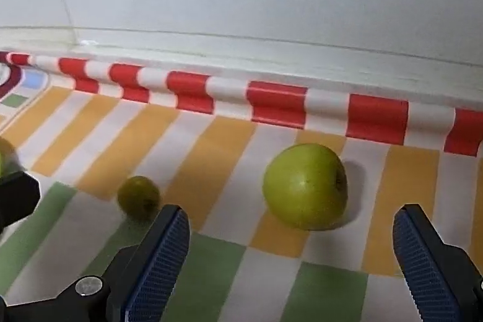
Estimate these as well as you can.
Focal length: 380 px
**What's the distance to the bigger yellow-green fruit seen at column 304, row 187 from the camera position in centimeters?**
19.8 centimeters.

**What's the minimum gripper opening that fits around the bigger yellow-green fruit seen at column 304, row 187 in centimeters?**
4.8 centimeters.

**Let me know the depth of the small green fruit seen at column 139, row 199. [centimeters]**
21.7 centimeters.

